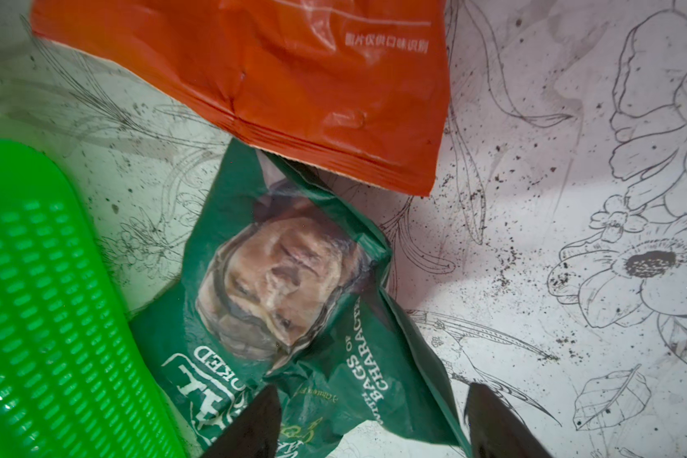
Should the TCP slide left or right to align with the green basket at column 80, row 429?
left
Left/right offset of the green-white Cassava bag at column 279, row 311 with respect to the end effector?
left 5.2 cm
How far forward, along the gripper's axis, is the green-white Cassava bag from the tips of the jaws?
about 5.4 cm
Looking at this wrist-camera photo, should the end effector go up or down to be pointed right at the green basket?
down
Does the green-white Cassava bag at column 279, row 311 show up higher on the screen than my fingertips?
yes
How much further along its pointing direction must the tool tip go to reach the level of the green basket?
about 4.5 cm
